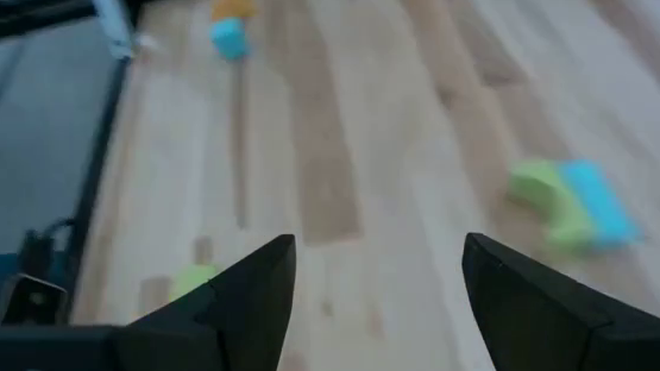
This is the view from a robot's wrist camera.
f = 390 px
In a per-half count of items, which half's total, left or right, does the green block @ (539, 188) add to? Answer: right
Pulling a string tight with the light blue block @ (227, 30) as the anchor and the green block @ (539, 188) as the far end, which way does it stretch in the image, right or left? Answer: right
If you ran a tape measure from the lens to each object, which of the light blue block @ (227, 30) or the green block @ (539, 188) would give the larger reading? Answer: the light blue block
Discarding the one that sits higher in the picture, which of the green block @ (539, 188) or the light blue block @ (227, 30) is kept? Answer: the green block
